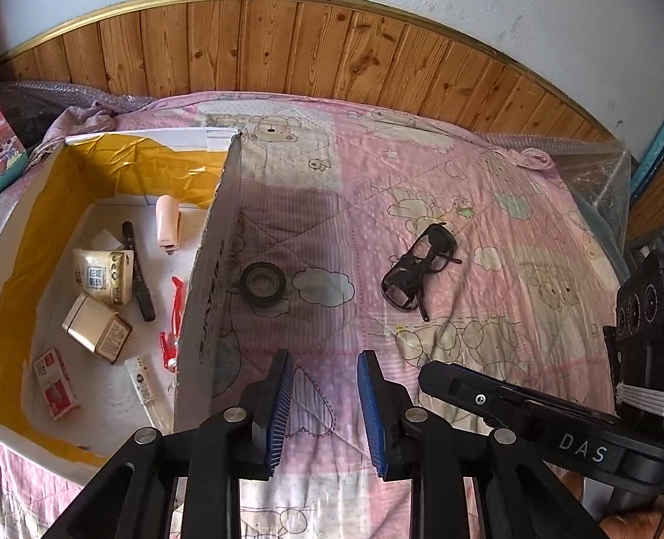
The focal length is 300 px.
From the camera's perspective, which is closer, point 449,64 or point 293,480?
point 293,480

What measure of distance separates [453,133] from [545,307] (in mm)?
411

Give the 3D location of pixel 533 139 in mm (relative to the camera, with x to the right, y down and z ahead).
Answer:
(508, -331, 572)

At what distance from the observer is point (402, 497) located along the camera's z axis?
221 mm

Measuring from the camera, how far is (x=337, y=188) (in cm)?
40.8

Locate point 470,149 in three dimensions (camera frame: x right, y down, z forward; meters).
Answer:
(0.309, -0.271, 0.576)

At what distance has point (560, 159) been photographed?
0.609 meters

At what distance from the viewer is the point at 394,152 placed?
489 millimetres

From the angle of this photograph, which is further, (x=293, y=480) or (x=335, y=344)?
(x=335, y=344)

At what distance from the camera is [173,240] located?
0.959 feet

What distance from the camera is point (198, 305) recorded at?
182 mm

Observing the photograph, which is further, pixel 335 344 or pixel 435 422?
pixel 335 344

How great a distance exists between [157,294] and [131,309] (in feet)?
0.113

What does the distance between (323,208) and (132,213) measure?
0.832 feet

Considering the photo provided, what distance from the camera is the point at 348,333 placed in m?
0.304

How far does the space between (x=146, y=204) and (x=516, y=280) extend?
0.539 m

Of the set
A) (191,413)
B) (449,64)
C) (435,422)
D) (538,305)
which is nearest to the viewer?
(435,422)

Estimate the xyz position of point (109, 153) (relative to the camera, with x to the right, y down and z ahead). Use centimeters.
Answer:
(-24.8, -13.4, 24.7)

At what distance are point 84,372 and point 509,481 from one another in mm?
344

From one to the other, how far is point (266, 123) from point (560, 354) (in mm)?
614

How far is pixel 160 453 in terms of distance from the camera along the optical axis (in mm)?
58

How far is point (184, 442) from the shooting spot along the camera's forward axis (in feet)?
0.214

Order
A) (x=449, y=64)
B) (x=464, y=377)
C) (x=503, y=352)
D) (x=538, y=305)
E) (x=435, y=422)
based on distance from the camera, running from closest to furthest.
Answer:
1. (x=435, y=422)
2. (x=464, y=377)
3. (x=503, y=352)
4. (x=538, y=305)
5. (x=449, y=64)
